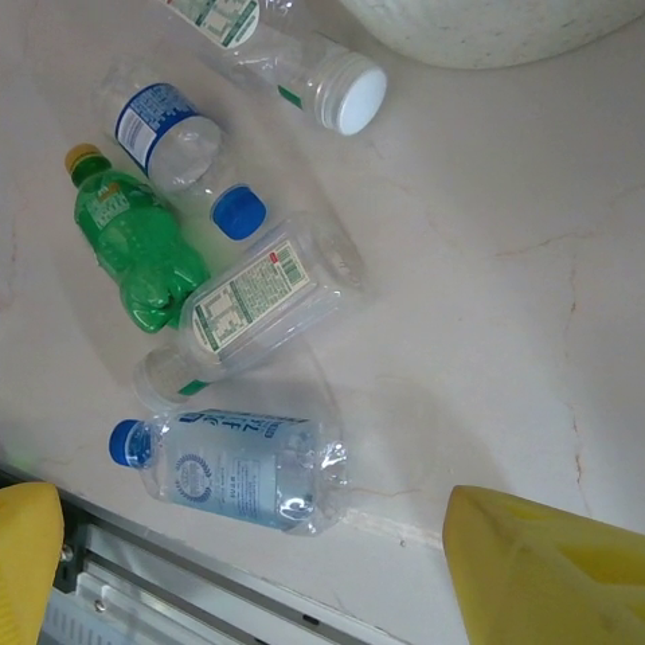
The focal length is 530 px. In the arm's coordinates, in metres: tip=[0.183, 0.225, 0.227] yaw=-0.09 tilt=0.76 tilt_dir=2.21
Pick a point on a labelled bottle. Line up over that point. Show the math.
Labelled bottle: at (258, 469)
Going straight down, the gripper lands at: (473, 412)
Error right in the image: about -0.098 m
Error up in the image: about -0.031 m
Image right, in the arm's axes = (cos(yaw), sin(yaw)) = (cos(-0.09), sin(-0.09)) = (0.996, -0.090)
Image up, in the arm's axes = (-sin(yaw), cos(yaw)) = (0.090, 0.996)
Move = error right * image right + error up * image up = -0.098 * (0.996, -0.090) + (-0.031) * (0.090, 0.996) = (-0.100, -0.022) m
New position = tip + move = (0.183, 0.225) + (-0.100, -0.022) = (0.083, 0.203) m
Distance to move = sqrt((-0.100)^2 + (-0.022)^2) = 0.102 m
Already lined up (within 0.02 m)? 0.102 >= 0.02, so no
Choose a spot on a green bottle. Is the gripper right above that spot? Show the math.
Green bottle: at (136, 241)
Going straight down, the gripper lands at: (473, 412)
Error right in the image: about -0.190 m
Error up in the image: about 0.103 m
Image right, in the arm's axes = (cos(yaw), sin(yaw)) = (cos(-0.09), sin(-0.09)) = (0.996, -0.090)
Image up, in the arm's axes = (-sin(yaw), cos(yaw)) = (0.090, 0.996)
Move = error right * image right + error up * image up = -0.190 * (0.996, -0.090) + 0.103 * (0.090, 0.996) = (-0.180, 0.120) m
New position = tip + move = (0.183, 0.225) + (-0.180, 0.120) = (0.003, 0.345) m
Distance to move = sqrt((-0.180)^2 + 0.120^2) = 0.216 m
Lined up (within 0.02 m)? 0.216 >= 0.02, so no
